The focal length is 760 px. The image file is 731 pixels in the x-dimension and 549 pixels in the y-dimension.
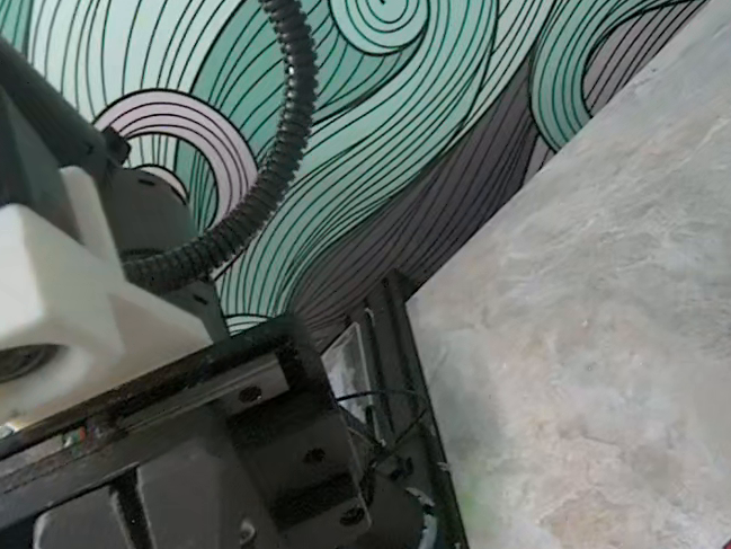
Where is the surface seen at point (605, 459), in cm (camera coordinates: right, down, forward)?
(14.7, 10.5, 46.0)

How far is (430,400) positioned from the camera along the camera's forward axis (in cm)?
61.9

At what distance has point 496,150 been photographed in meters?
0.754

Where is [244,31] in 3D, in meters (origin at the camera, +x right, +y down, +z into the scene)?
(-0.103, -0.194, 0.661)

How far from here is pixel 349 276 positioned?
31.66 inches

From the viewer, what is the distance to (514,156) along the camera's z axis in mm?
761

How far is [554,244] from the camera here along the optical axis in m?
0.610

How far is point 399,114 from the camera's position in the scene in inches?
28.36

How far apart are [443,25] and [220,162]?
235 millimetres

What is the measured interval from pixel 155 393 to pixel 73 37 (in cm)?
53.7

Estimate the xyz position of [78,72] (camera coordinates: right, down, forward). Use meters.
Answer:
(-0.247, -0.161, 0.661)

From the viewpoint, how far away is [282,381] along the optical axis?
20.1 centimetres

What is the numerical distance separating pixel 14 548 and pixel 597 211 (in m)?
0.502

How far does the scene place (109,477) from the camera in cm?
17.6

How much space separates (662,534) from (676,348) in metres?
0.112

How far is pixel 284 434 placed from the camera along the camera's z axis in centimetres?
20.9
